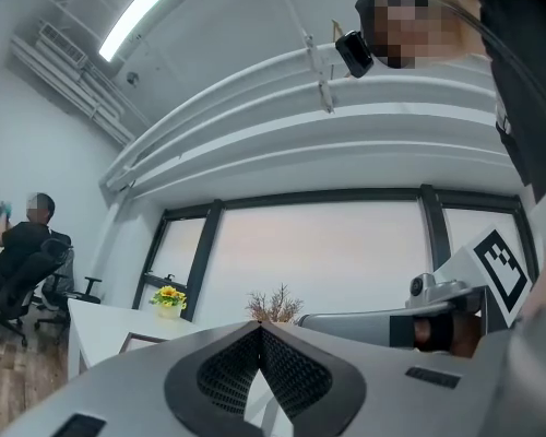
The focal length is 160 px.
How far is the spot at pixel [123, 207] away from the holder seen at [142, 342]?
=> Looks like 269.1 centimeters.
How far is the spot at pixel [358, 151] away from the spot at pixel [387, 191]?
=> Looks like 37.0 centimeters.
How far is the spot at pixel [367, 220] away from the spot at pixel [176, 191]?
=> Looks like 171.0 centimeters.
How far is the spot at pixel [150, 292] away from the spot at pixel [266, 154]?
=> Looks like 186.0 centimeters.
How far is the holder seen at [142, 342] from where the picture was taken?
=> About 21.9 centimeters from the camera.
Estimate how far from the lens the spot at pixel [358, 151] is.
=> 90.8 centimeters from the camera.
